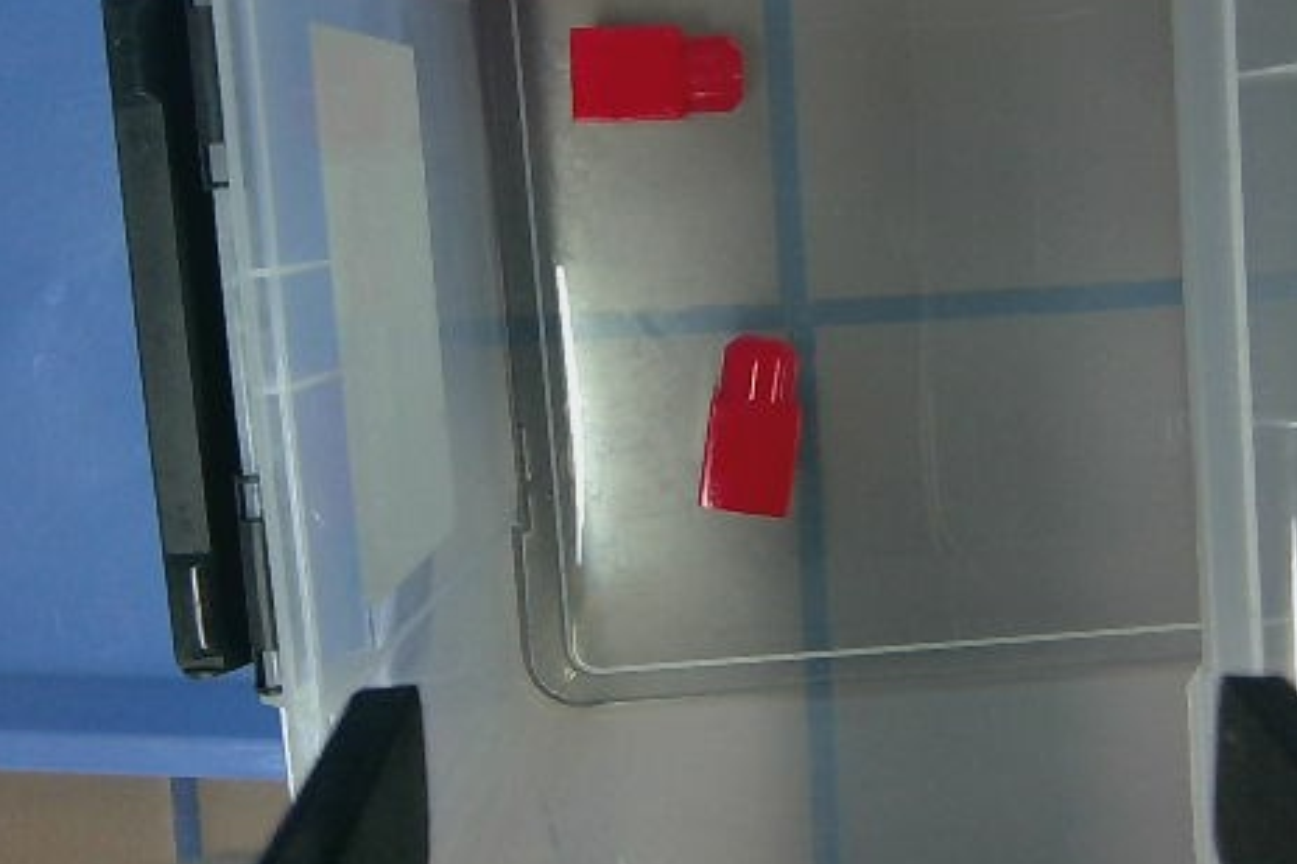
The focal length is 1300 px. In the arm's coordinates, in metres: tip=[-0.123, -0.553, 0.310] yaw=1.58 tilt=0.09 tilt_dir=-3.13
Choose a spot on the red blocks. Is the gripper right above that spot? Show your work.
Red blocks: pixel (750, 423)
Going straight down, the gripper lands at: (756, 392)
Offset right in the picture ≈ -0.002 m
Offset up in the picture ≈ -0.010 m
Picture right, in the arm's axes = (cos(yaw), sin(yaw)) = (cos(1.58), sin(1.58)) = (-0.009, 1.000)
Picture up, in the arm's axes = (-sin(yaw), cos(yaw)) = (-1.000, -0.009)
Move = offset right × picture right + offset up × picture up = -0.002 × (-0.009, 1.000) + (-0.010) × (-1.000, -0.009) = (0.010, -0.002) m
New position = tip + move = (-0.123, -0.553) + (0.010, -0.002) = (-0.113, -0.555) m
Distance to move = √(0.010² + (-0.002)²) = 0.010 m
Lined up (within 0.02 m)? 0.010 < 0.02, so yes
